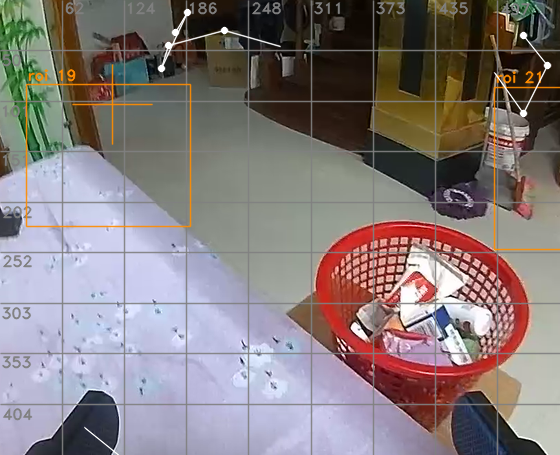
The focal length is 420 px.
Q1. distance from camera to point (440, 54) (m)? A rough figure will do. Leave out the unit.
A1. 1.7

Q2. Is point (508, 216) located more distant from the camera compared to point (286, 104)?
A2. No

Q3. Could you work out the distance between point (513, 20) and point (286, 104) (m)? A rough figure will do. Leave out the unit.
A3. 1.7

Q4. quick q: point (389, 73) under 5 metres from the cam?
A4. Yes

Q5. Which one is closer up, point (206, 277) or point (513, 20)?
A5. point (206, 277)

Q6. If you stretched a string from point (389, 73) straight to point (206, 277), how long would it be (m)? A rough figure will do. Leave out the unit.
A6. 1.8

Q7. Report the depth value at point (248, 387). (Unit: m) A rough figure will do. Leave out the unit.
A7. 0.3

